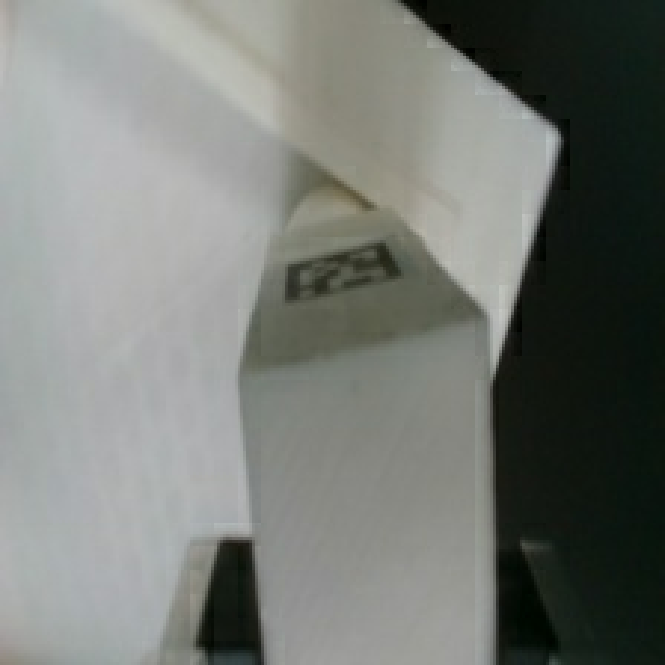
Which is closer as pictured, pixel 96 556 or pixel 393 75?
pixel 393 75

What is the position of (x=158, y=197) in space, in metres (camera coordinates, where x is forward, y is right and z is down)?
(0.145, -0.055, -0.023)

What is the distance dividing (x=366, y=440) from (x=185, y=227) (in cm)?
9.8

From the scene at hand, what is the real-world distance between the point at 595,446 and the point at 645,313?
31mm

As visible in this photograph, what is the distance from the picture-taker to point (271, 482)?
6.9cm

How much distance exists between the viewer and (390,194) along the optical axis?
12.2cm

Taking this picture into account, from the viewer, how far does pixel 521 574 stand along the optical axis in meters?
0.091

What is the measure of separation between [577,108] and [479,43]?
3.5 centimetres

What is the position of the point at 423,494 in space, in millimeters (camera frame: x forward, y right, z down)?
(71, 13, 14)

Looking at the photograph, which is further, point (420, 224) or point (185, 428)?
point (185, 428)

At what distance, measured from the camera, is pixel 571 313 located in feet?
0.533

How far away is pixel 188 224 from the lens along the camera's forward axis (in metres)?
0.147

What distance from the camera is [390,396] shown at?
68mm

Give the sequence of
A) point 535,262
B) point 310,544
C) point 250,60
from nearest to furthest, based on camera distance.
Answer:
1. point 310,544
2. point 250,60
3. point 535,262

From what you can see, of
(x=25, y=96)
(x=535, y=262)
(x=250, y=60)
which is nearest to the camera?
(x=250, y=60)

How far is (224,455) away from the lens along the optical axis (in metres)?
0.160

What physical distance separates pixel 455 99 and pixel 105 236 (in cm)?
10.7

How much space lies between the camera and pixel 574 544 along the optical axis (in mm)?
178

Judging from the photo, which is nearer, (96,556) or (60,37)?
(60,37)

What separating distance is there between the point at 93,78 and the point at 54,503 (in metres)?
0.081

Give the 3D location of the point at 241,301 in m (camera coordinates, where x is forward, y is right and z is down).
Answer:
(0.152, -0.031, -0.005)

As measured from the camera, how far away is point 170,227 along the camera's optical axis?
0.482 ft
